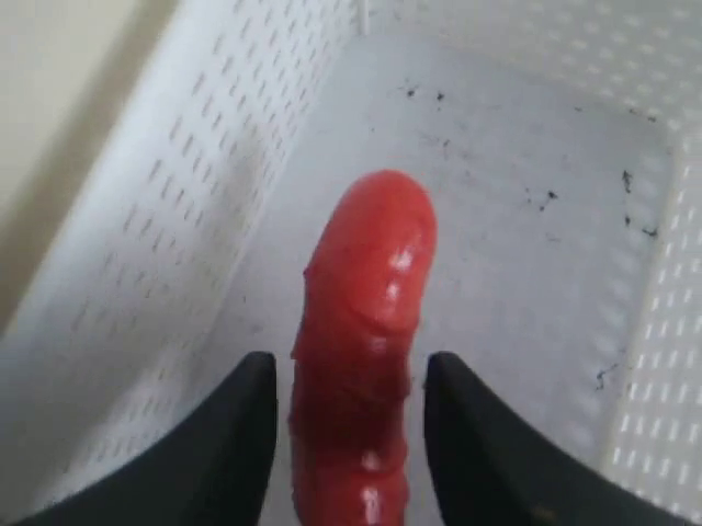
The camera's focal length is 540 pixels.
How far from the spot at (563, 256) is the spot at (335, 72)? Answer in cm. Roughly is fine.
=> 10 centimetres
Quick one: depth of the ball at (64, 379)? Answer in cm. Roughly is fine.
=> Not in this picture
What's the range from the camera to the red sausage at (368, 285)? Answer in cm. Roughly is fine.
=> 10 centimetres
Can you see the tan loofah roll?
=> No
